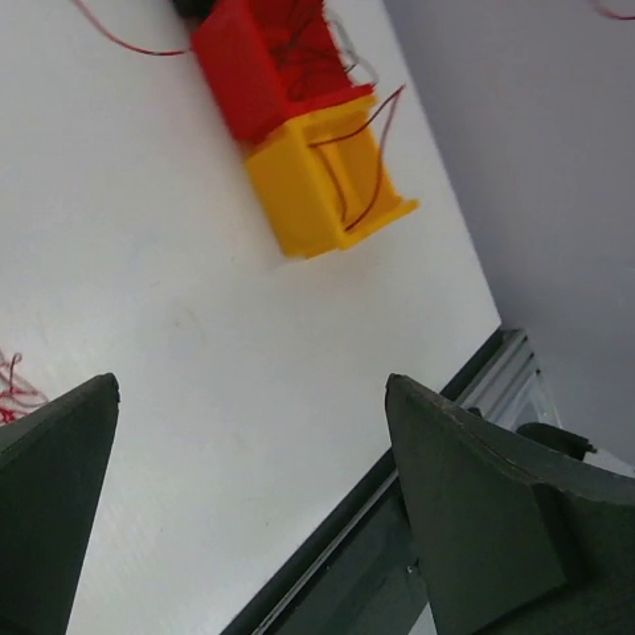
The yellow plastic bin at 315,191: how far in front of the fingers, along the direction the hand points?
About 286 millimetres

sideways offset the yellow plastic bin at 315,191 vs gripper
Right 52 millimetres

I need to know whether the red bin at 257,66 is less than 700 millimetres from the hand's fingertips.
Yes

